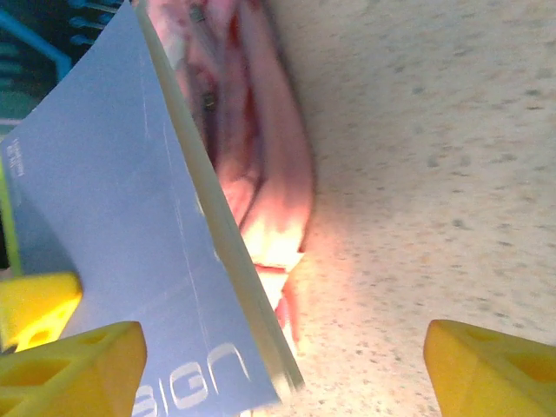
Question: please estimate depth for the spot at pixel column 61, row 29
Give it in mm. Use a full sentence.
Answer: The range from the camera to the spot at pixel column 61, row 29 is 515 mm.

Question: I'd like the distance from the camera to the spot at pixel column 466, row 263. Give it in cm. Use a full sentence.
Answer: The estimated depth of the spot at pixel column 466, row 263 from the camera is 15.3 cm.

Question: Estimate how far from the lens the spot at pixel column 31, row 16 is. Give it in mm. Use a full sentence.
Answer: From the lens, the spot at pixel column 31, row 16 is about 488 mm away.

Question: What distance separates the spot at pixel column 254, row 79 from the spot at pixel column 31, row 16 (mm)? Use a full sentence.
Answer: Between the spot at pixel column 254, row 79 and the spot at pixel column 31, row 16, the distance is 473 mm.

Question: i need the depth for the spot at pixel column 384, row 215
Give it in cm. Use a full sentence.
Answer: From the lens, the spot at pixel column 384, row 215 is about 19.2 cm away.

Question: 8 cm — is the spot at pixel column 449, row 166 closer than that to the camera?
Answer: No.

